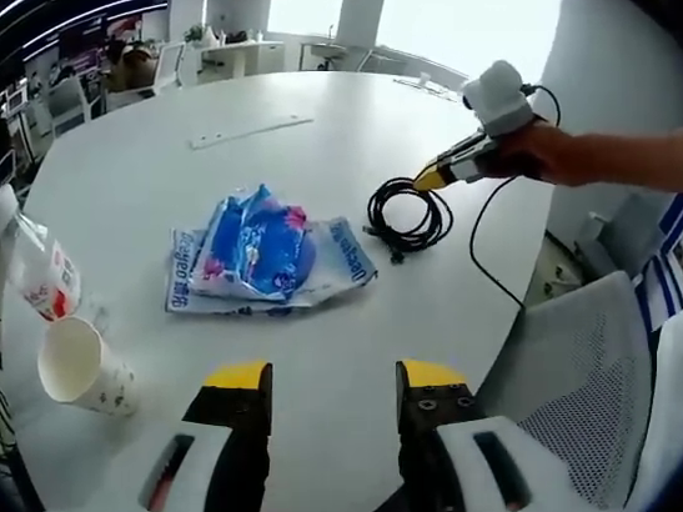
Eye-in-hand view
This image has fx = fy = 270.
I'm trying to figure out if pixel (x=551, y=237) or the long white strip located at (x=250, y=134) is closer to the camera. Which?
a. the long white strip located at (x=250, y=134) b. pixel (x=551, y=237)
a
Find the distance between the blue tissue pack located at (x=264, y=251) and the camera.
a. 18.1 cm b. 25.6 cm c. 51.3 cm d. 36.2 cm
b
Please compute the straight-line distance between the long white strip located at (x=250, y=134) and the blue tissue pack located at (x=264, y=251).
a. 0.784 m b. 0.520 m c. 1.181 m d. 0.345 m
d
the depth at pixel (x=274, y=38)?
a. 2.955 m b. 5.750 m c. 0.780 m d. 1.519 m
a
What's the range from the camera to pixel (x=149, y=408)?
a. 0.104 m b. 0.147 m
b
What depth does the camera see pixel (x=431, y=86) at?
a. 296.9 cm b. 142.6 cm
b
